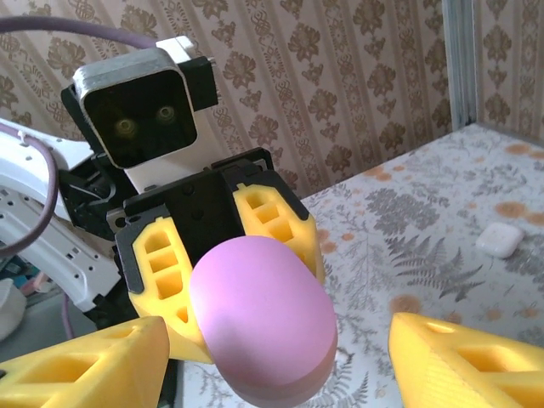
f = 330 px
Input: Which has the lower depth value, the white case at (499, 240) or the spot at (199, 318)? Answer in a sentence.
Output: Of the white case at (499, 240) and the spot at (199, 318), the one in front from the camera's view is the spot at (199, 318).
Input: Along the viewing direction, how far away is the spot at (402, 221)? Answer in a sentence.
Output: The spot at (402, 221) lies at roughly 570 mm from the camera.
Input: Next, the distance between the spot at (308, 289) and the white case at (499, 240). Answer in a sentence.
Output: Taking depth into account, the spot at (308, 289) and the white case at (499, 240) are 448 mm apart.
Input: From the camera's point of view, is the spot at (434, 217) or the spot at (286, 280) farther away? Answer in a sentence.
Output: Given the spot at (286, 280) and the spot at (434, 217), the farther one from the lens is the spot at (434, 217).
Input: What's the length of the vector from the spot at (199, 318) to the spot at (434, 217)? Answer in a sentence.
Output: The Euclidean distance from the spot at (199, 318) to the spot at (434, 217) measures 533 mm.
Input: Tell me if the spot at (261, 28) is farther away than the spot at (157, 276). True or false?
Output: True.
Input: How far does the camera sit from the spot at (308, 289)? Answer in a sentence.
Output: The depth at the spot at (308, 289) is 104 mm.
